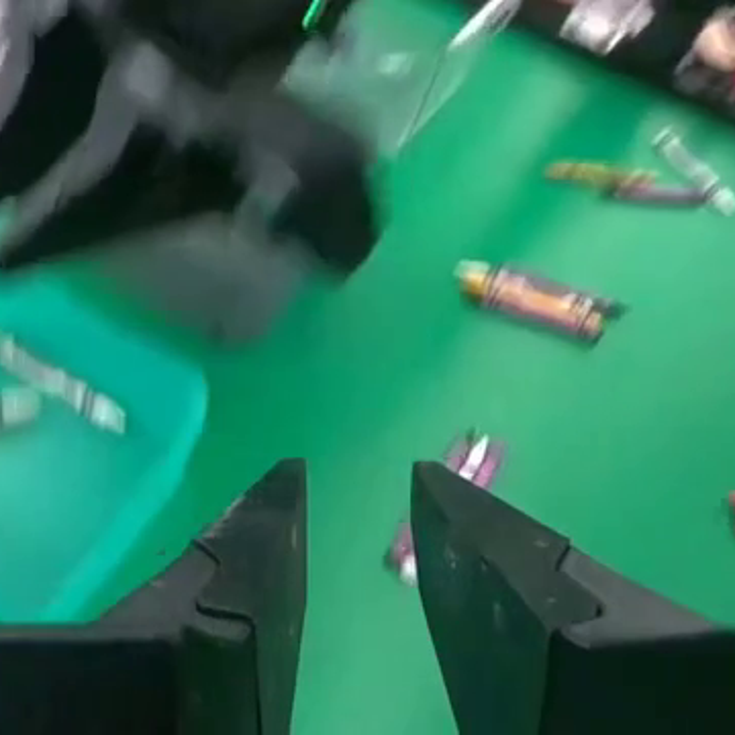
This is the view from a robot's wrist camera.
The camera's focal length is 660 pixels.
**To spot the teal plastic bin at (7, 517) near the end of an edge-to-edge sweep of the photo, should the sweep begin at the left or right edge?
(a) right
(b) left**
a

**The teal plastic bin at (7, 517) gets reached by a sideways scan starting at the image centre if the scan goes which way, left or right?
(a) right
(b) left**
b

